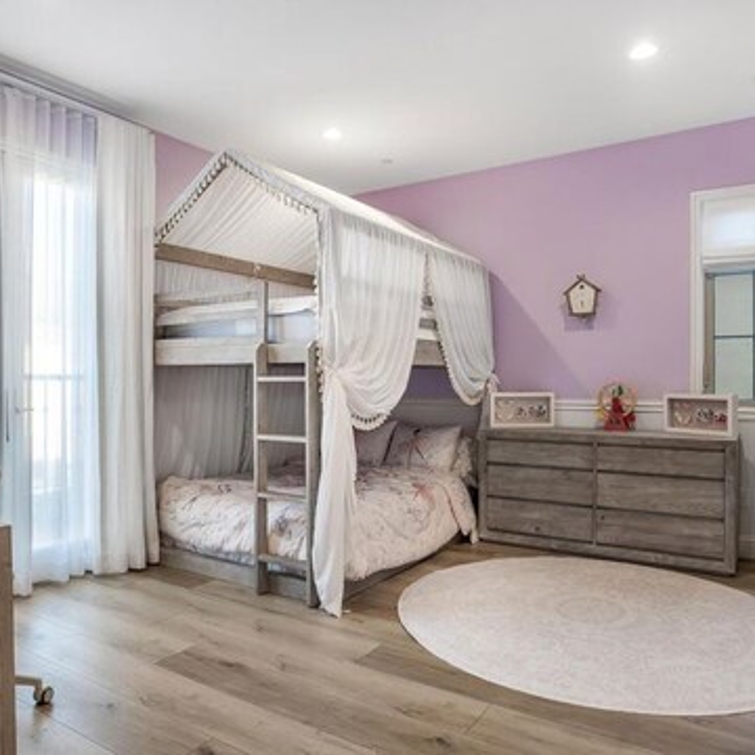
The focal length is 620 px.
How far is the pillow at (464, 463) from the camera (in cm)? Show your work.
Endpoints: (463, 436), (466, 484)
Real span ≈ 35.2 cm
Apparent span = √((466 − 463)² + (484 − 436)²) = 48 px
Depth = focal length × real span / apparent span = 620 × 35.2 / 48 = 454.7 cm
